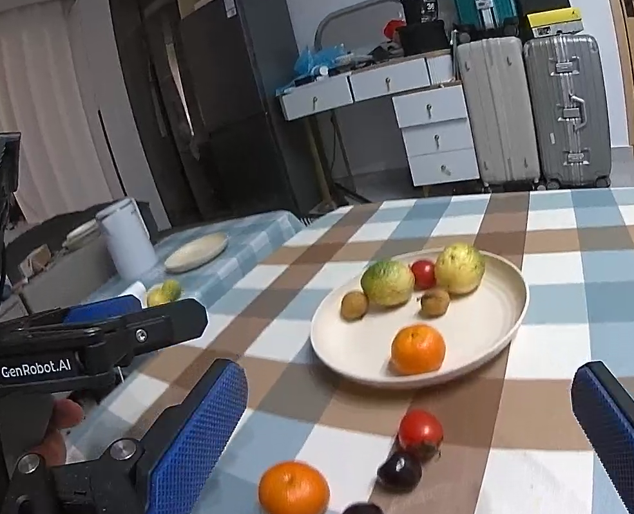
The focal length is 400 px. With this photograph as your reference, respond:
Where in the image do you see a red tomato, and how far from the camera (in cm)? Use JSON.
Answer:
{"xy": [422, 273], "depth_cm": 38.8}

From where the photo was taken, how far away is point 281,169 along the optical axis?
2246mm

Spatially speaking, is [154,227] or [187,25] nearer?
[154,227]

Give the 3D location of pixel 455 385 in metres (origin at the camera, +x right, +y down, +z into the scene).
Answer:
(0.099, 0.096, 0.270)

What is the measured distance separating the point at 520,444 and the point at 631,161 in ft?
7.587

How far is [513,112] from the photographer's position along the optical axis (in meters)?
1.532

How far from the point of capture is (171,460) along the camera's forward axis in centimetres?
7.4

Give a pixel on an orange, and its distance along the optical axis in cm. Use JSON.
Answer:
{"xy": [418, 349], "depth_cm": 27.4}

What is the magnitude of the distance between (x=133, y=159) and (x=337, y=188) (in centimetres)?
179.3

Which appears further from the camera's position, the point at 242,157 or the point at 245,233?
the point at 242,157

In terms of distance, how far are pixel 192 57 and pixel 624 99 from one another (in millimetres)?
2587

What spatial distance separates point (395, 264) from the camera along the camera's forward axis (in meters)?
0.375

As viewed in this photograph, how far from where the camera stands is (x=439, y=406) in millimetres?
258

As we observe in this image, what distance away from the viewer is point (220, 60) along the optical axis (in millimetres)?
2093

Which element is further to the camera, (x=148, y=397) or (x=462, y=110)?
(x=462, y=110)

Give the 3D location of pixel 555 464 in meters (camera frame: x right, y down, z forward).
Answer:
(0.132, 0.124, 0.177)

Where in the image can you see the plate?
(509, 320)

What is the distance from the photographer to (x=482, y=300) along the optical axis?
0.343m

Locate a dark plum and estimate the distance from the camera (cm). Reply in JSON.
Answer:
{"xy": [399, 470], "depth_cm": 20.1}

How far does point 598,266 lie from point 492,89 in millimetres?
1510

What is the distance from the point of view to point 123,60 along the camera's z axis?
2549mm
